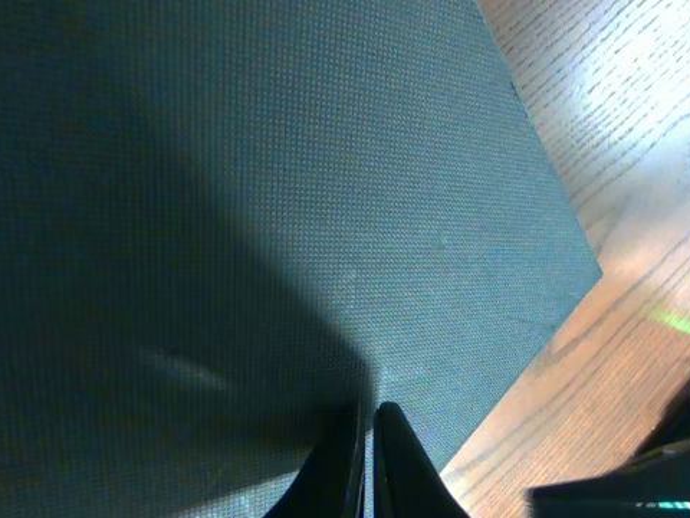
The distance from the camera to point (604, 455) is 32.1 centimetres.
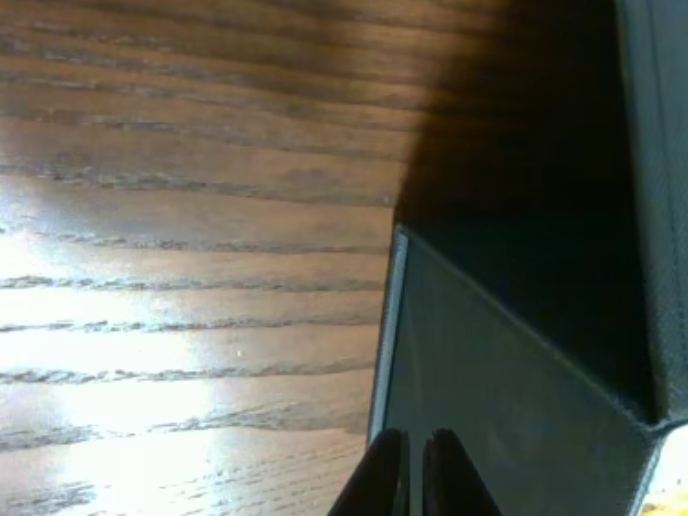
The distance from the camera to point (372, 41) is 12.5 centimetres.
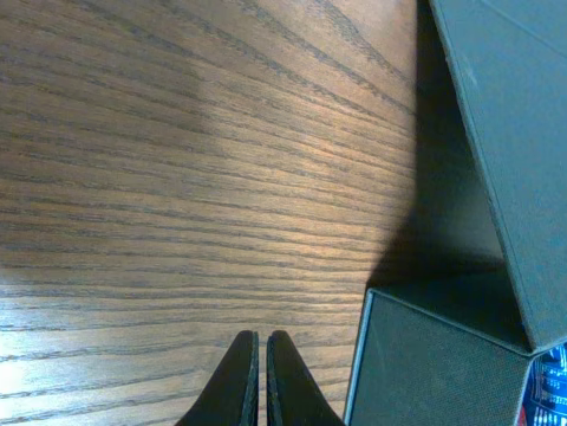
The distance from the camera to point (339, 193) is 18.9 centimetres.
